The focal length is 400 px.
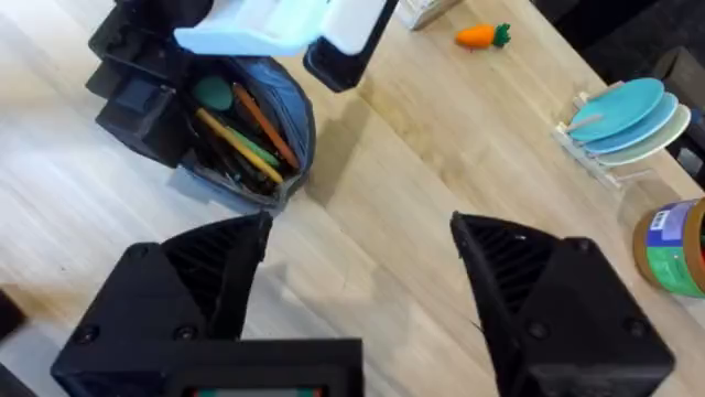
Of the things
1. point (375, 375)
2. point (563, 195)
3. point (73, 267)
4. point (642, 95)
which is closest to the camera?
point (73, 267)

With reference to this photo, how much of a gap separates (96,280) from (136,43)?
10.27 inches

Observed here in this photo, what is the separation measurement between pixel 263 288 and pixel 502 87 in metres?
0.423

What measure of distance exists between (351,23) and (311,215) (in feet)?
0.989

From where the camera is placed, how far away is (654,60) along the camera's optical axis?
1.910 metres

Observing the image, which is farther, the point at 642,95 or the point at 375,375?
the point at 642,95

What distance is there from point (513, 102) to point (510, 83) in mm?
29

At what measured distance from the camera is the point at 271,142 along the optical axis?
1.443ft

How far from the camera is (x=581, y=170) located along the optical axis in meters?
0.584

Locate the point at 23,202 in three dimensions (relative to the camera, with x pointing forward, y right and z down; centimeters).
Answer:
(39.5, -32.7, 0.9)

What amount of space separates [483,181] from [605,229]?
20.3cm

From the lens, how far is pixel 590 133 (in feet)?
1.708

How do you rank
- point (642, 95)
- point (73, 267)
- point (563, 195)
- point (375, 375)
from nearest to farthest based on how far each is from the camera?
point (73, 267)
point (375, 375)
point (642, 95)
point (563, 195)

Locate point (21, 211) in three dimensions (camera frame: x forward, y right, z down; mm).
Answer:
(393, -328, 18)

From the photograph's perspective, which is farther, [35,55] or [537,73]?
[537,73]

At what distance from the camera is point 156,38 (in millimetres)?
253

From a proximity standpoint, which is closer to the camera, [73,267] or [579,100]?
[73,267]

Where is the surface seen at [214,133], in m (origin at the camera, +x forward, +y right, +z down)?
(0.418, -0.148, -0.061)

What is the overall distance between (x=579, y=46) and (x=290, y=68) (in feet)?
4.717

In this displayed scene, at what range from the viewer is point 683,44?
197.8cm

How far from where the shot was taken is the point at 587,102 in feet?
1.939

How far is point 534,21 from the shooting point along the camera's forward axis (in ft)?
2.020

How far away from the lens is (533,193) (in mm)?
554
